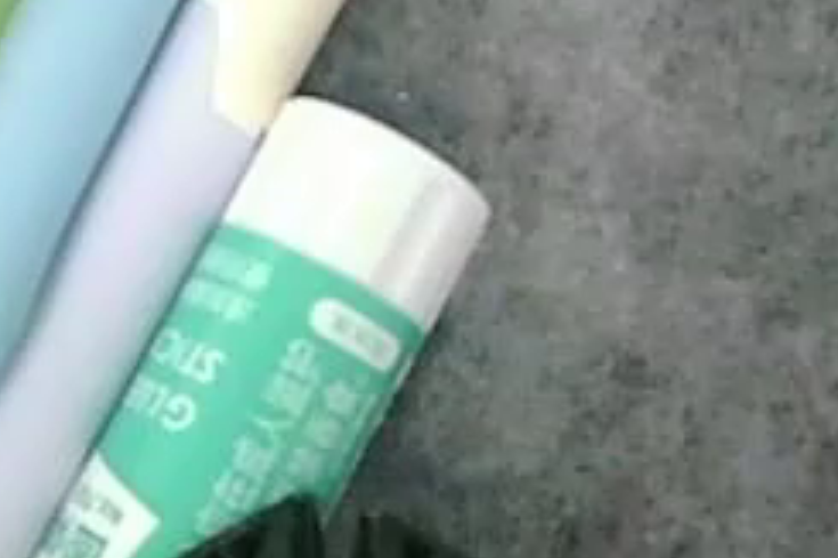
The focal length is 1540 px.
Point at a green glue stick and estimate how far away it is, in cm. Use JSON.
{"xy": [323, 279], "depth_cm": 12.4}
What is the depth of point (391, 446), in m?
0.138
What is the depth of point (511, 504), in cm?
13.9
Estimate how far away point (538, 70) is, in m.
0.143
